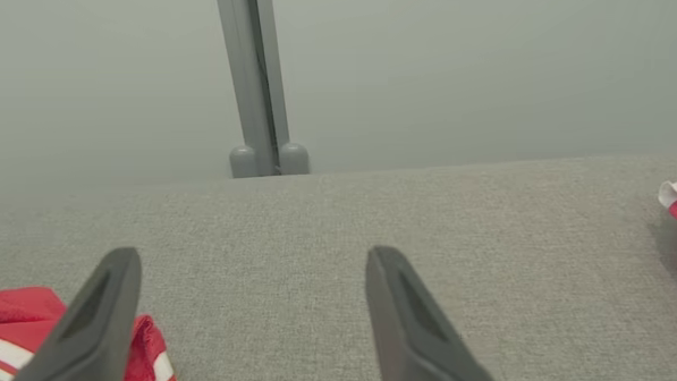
Input: Which is the closer of the two, the point at <587, 227> or the point at <95, 108>?
Output: the point at <587, 227>
Input: In the actual world, the point at <129, 58> is how far from the point at <315, 99>?
Output: 0.255 metres
Input: Could you check if the point at <303, 137> is closer to the camera than 0.5 metres? Return a boolean.
Output: false
Input: If you measured straight from the point at <646, 117> to the point at <587, 227> with a ruler, what would you get?
Output: 0.461 metres
Input: Is it the point at <646, 117> or the point at <301, 311> that's farther from the camera?
Output: the point at <646, 117>
